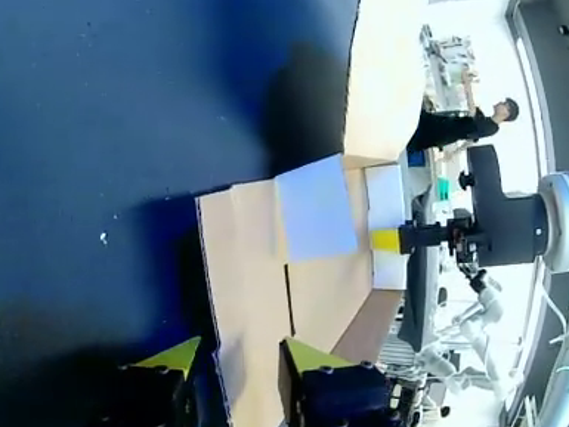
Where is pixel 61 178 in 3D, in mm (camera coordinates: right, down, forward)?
(-60, -10, 69)

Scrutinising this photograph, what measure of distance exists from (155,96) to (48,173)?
0.161ft

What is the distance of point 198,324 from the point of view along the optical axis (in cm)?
11.1

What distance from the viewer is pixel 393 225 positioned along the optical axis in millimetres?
316

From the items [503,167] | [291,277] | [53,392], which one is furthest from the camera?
[503,167]

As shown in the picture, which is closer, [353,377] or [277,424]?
[353,377]

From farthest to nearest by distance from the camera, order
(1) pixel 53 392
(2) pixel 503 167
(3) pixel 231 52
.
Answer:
1. (2) pixel 503 167
2. (3) pixel 231 52
3. (1) pixel 53 392

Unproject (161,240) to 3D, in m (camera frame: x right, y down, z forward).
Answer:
(-0.041, 0.009, 0.099)

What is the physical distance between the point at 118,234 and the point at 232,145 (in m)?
0.07

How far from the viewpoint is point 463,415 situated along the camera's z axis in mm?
4153

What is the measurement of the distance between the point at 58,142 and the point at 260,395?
0.13m

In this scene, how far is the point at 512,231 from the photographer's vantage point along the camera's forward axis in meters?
0.23

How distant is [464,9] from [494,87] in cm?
126.7

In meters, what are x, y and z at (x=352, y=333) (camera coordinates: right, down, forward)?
(0.061, 0.102, 0.252)

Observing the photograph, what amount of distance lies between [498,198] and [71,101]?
0.995ft

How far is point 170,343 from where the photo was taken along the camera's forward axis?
0.10 m

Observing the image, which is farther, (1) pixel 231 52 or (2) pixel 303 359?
(1) pixel 231 52

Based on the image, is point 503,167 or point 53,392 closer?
point 53,392

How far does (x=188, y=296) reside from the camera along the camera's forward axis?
4.27 inches

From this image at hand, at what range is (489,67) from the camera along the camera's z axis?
3695 millimetres

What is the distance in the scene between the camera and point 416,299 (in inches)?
51.17

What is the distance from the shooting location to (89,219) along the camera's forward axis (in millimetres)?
76

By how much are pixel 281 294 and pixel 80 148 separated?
0.391ft
